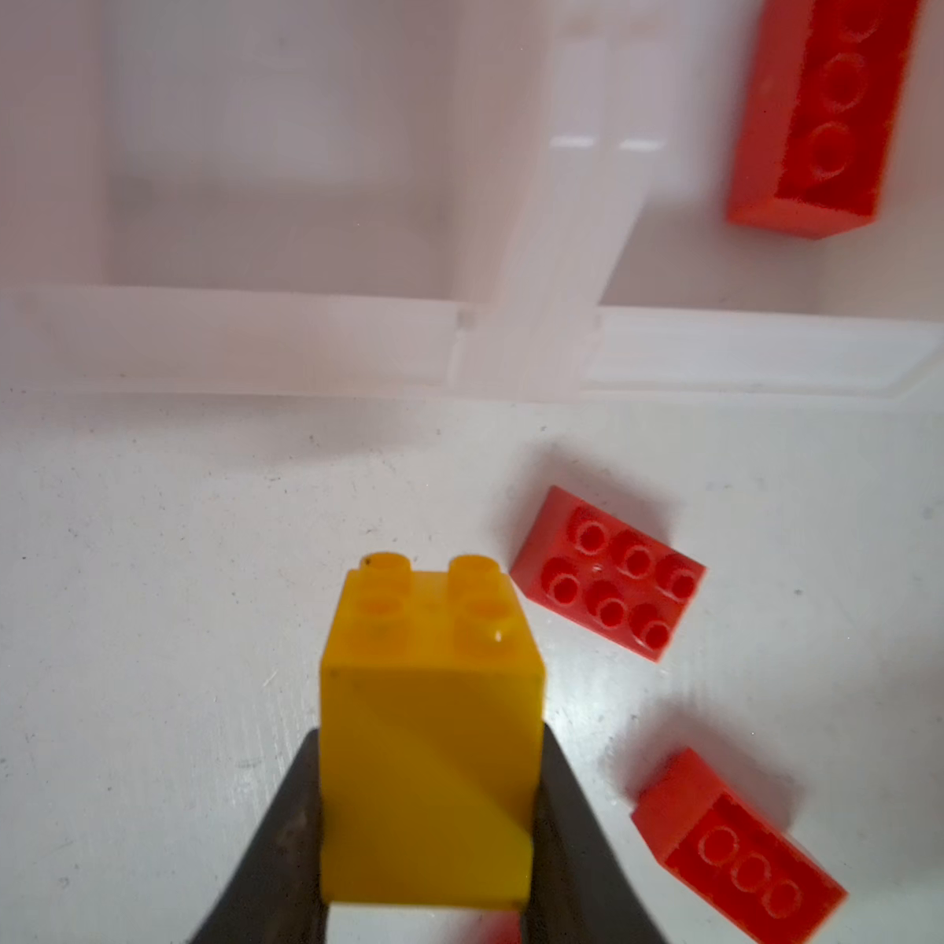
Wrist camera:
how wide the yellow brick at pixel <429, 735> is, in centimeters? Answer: 3.0 cm
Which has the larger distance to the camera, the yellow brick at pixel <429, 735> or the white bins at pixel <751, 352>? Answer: The white bins sits farther back.
